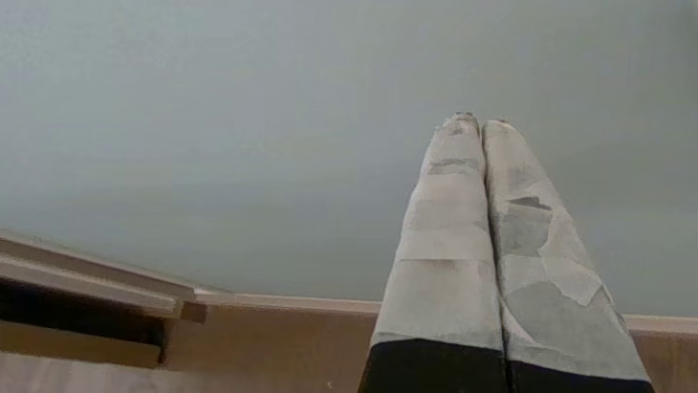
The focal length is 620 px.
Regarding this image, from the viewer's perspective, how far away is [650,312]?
693 millimetres

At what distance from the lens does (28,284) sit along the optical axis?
44.64 inches

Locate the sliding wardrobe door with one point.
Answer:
(236, 33)

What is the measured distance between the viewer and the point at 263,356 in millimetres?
1159

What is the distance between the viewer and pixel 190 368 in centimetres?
125.3

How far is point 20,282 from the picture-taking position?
1.119m

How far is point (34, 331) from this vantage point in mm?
1098

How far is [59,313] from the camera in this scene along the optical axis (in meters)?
1.251

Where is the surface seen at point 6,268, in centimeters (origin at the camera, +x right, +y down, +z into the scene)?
(-52.3, 10.9, 101.3)

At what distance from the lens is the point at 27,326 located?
1091 mm
